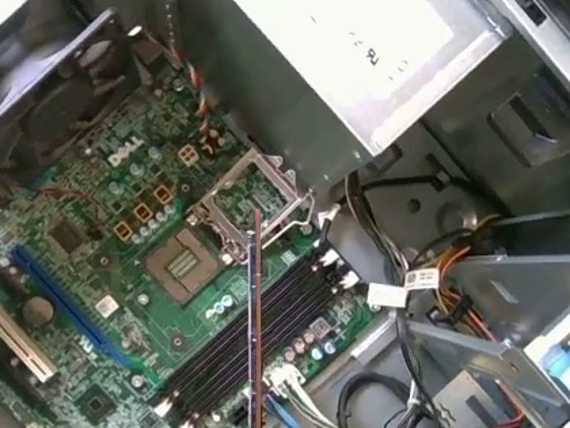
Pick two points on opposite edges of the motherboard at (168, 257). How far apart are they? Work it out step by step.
Physical size: about 25.0 cm
Opposite edges: (0, 403), (278, 163)
Apparent size = sqrt((278 - 0)^2 + (403 - 163)^2) = 367 px
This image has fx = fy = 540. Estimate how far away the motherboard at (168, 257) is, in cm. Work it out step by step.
Depth = focal length * physical size / apparent size = 540 * 25.0 / 367 = 36.8 cm
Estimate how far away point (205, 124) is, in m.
0.366
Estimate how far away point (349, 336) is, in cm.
37.4
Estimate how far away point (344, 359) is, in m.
0.384
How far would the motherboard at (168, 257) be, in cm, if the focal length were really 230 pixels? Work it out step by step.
Depth = focal length * physical size / apparent size = 230 * 25.0 / 367 = 15.7 cm
